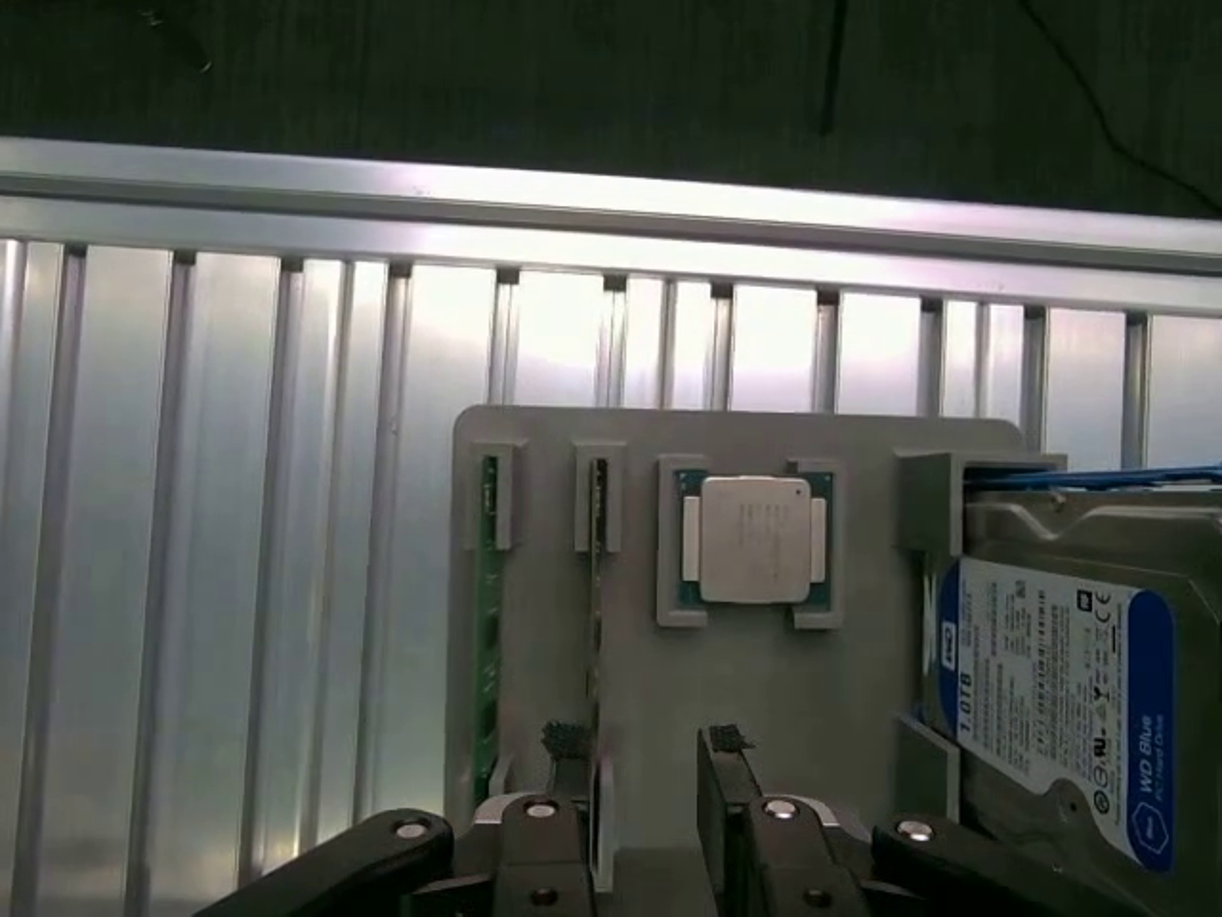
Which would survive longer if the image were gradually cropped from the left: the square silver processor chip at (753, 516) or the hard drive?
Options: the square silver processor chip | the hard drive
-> the hard drive
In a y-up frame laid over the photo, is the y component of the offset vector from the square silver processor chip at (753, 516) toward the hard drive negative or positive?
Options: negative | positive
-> negative
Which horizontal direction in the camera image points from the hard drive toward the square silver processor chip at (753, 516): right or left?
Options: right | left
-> left
